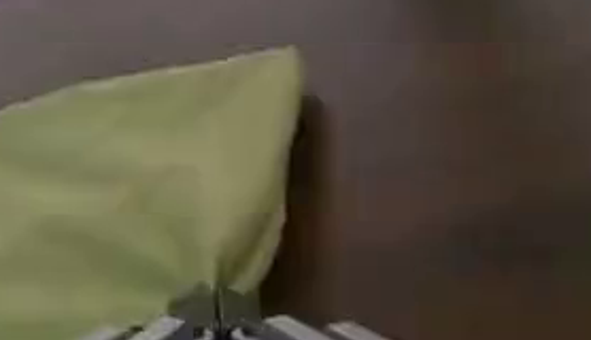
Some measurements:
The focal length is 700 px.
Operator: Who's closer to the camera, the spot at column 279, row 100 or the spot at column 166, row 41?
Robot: spot at column 279, row 100
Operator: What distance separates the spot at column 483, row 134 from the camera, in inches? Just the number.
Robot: 11.1
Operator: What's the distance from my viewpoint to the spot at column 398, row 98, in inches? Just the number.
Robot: 12.5
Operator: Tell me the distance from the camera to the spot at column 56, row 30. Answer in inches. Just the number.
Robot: 23.1
